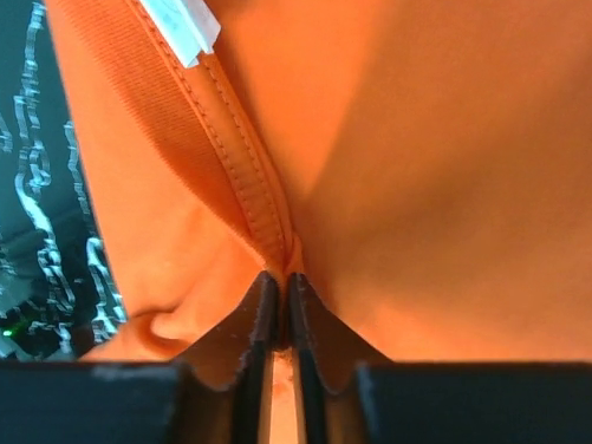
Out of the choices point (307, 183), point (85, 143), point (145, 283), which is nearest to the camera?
point (307, 183)

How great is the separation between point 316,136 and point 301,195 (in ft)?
0.07

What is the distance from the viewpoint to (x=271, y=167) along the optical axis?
0.15 meters

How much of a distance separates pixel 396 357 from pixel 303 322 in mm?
76

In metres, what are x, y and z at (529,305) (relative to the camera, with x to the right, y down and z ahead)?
(0.065, 0.023, 0.128)

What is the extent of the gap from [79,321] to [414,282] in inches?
8.81

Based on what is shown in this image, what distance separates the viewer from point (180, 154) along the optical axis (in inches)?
5.54

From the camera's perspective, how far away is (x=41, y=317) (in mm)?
310

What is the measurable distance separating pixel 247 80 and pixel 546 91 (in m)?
0.08

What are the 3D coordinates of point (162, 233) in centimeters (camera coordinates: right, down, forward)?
(-5.2, 0.4, 17.9)

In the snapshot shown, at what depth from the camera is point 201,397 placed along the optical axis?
42 millimetres

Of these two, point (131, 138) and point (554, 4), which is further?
point (131, 138)

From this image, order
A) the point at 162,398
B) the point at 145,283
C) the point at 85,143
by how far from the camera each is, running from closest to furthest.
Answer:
the point at 162,398, the point at 85,143, the point at 145,283

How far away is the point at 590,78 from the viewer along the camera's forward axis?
0.10 metres

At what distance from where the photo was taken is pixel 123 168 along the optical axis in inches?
6.80

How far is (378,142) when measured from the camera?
128mm

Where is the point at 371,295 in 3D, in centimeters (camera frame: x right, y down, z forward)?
(2.5, 2.5, 15.5)

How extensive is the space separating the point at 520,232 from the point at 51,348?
0.33 metres

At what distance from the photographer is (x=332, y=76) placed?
0.13 meters

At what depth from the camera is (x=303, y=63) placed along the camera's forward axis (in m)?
0.13

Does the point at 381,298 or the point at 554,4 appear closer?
the point at 554,4

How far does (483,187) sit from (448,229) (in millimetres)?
16

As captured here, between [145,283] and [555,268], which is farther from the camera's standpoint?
[145,283]
